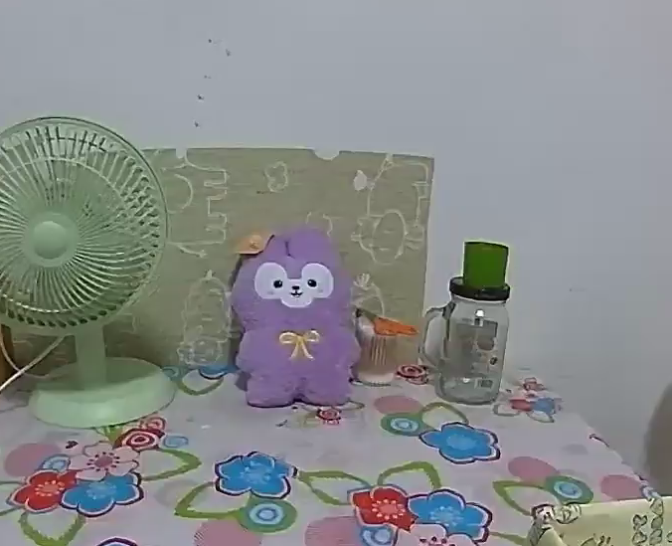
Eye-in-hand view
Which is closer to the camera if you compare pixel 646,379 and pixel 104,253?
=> Pixel 104,253
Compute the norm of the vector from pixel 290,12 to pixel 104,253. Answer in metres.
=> 0.399 m
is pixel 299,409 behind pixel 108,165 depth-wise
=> Yes
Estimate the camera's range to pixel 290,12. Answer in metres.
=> 0.731 m
